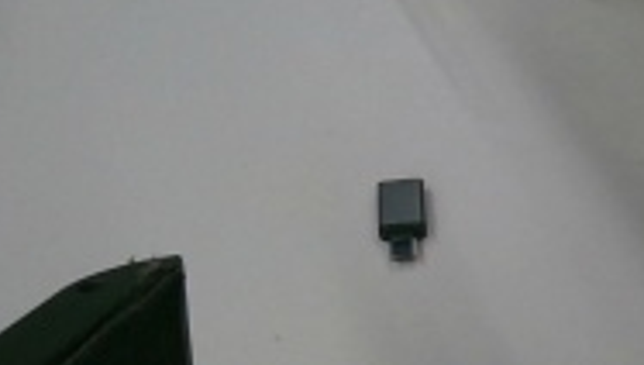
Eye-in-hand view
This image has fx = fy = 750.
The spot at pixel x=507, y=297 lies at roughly 214 millimetres from the camera.
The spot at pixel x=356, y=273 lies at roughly 229 millimetres from the camera.
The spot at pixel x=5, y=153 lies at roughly 283 millimetres from the camera.
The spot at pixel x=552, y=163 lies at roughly 235 millimetres from the camera.
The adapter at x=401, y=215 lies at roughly 229 millimetres from the camera.
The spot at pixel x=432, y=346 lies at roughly 212 millimetres from the camera.
